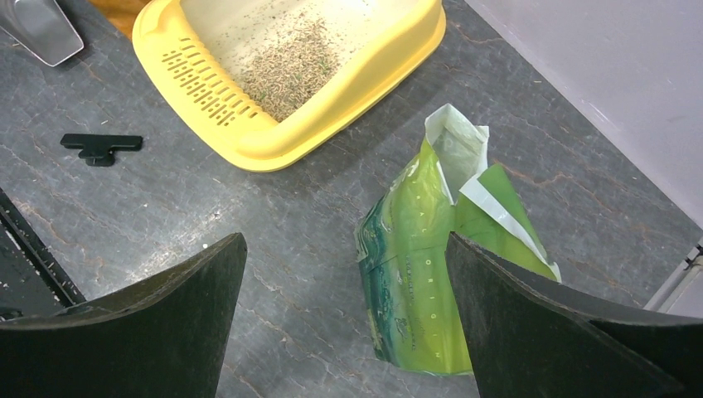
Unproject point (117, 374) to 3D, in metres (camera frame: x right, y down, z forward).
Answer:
(-0.044, 0.033, 0.067)

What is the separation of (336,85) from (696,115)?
0.453m

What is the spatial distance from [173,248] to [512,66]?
0.570 m

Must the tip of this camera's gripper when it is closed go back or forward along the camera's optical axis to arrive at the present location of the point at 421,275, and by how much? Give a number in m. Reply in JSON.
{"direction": "forward", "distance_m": 0.134}

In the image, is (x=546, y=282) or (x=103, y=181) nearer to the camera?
(x=546, y=282)

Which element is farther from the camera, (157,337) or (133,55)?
(133,55)

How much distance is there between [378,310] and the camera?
360 mm

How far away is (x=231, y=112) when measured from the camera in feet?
1.365

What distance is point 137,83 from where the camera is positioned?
0.510 meters

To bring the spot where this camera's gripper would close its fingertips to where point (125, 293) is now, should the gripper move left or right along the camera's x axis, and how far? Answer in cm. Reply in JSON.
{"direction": "left", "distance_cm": 5.4}

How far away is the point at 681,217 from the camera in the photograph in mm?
529

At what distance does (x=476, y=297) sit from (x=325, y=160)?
1.335 ft

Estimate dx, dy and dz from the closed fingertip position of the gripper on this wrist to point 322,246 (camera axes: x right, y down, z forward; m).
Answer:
(-0.035, 0.045, 0.330)

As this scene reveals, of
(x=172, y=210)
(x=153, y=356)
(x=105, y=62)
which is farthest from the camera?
(x=105, y=62)

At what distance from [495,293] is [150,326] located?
88 mm

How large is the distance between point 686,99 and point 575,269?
0.252 metres

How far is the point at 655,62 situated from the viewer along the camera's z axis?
441 mm

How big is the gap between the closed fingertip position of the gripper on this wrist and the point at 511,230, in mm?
105

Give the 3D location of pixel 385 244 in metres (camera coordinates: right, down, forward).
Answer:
(0.034, 0.042, 0.338)

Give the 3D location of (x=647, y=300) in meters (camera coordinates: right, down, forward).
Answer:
(0.419, 0.142, 0.497)

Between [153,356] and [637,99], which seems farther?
[637,99]

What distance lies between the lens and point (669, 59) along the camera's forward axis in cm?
42.7

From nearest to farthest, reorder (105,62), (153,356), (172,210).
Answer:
(153,356) < (172,210) < (105,62)

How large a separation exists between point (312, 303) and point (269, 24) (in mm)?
416

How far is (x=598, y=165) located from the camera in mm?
537

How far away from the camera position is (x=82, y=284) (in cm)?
44.7

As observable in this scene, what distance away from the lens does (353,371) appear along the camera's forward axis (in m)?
0.448
